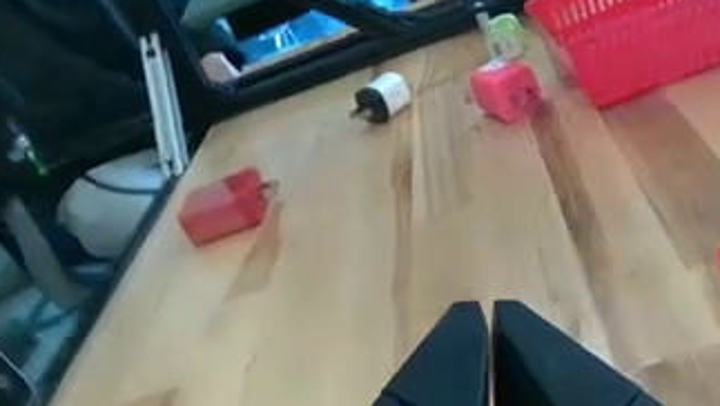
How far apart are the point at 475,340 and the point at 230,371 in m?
0.324

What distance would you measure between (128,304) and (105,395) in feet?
0.320

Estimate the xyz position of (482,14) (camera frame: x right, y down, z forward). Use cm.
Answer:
(12.1, -18.3, 69.4)

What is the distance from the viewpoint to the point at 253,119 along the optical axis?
2.468 feet

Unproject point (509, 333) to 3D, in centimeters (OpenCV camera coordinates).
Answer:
(1.9, 1.6, 8.9)

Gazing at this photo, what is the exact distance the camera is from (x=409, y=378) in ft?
0.253

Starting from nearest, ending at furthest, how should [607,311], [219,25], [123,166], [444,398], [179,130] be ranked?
1. [444,398]
2. [607,311]
3. [179,130]
4. [123,166]
5. [219,25]

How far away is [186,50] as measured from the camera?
2.465 feet

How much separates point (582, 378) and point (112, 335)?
450 millimetres

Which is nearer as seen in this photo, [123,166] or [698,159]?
[698,159]

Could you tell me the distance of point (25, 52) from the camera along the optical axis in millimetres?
1444

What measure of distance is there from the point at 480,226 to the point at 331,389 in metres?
0.129

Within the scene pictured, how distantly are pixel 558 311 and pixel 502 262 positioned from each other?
5.5 cm

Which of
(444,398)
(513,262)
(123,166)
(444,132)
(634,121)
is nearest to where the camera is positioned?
(444,398)

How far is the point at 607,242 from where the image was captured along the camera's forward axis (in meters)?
0.350

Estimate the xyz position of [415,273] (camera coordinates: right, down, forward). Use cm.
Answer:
(3.2, 3.9, 39.7)

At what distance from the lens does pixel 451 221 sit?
16.82 inches

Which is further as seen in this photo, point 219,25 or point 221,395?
point 219,25

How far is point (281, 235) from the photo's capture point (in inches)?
19.82

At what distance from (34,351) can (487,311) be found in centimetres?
29.3

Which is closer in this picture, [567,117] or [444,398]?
[444,398]

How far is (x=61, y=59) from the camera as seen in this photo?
1451mm

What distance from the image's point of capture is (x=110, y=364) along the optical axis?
44.9 centimetres
